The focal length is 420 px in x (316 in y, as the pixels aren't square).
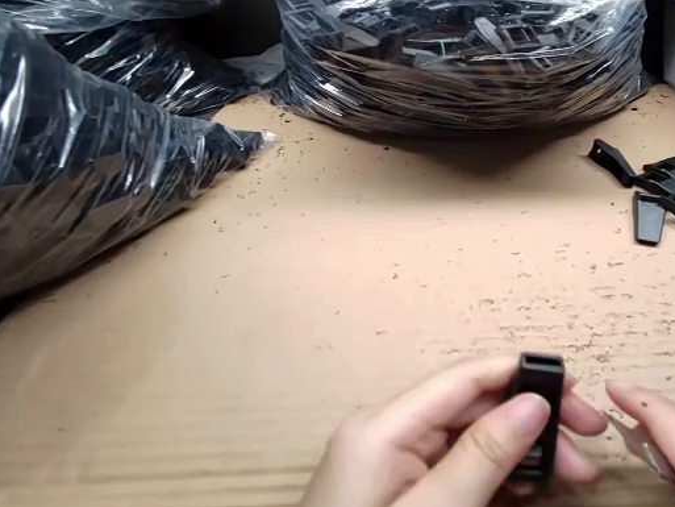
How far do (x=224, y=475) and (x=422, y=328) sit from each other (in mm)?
98

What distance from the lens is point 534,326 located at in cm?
20.7

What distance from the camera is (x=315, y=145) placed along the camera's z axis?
363 mm

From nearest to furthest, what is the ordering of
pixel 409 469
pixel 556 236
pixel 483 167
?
pixel 409 469 → pixel 556 236 → pixel 483 167

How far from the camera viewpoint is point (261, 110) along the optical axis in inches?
16.68

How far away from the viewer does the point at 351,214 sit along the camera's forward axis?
29.2 cm

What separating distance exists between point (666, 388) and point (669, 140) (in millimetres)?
257

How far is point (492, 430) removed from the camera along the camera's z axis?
0.136m

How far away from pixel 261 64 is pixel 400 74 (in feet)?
1.023

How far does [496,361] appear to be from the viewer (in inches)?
5.66

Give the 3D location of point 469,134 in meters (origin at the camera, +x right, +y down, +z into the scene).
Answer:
(0.105, -0.130, 0.327)

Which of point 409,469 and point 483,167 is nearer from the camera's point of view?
point 409,469

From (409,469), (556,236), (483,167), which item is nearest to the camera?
(409,469)

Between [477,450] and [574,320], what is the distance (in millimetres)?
106

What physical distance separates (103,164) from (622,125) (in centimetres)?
37.5

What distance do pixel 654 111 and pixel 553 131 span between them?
118 millimetres

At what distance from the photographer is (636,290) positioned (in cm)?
20.2

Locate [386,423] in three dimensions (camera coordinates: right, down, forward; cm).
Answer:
(1.6, 6.2, 13.8)

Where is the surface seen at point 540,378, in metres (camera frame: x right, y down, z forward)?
(0.063, 0.053, 0.134)

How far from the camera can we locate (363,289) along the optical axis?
0.814 feet

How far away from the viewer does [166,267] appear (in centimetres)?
29.1

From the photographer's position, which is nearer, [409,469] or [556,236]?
[409,469]
